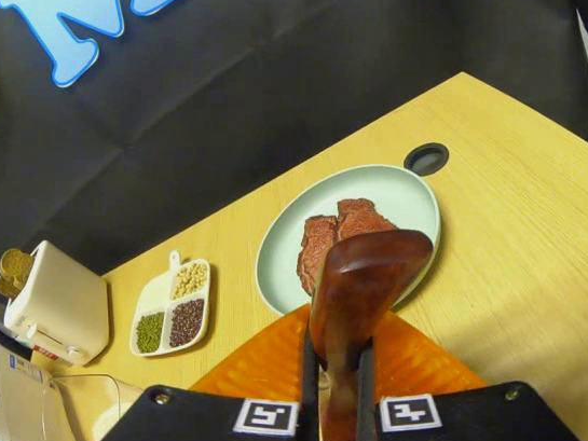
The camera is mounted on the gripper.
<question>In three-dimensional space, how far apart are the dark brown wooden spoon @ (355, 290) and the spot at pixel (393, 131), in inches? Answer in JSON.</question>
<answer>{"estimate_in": 15.1}</answer>
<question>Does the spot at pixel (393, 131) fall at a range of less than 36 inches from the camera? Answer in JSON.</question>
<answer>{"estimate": true}</answer>
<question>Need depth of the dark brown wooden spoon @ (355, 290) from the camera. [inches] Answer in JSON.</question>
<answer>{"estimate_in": 3.0}</answer>
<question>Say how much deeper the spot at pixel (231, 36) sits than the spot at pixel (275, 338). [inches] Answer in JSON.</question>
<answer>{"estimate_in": 13.4}</answer>
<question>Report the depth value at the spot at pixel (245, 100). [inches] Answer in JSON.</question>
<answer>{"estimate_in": 20.8}</answer>
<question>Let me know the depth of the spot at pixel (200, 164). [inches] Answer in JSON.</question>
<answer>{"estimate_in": 23.2}</answer>
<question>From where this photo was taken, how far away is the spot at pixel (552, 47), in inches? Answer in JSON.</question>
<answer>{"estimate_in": 14.6}</answer>
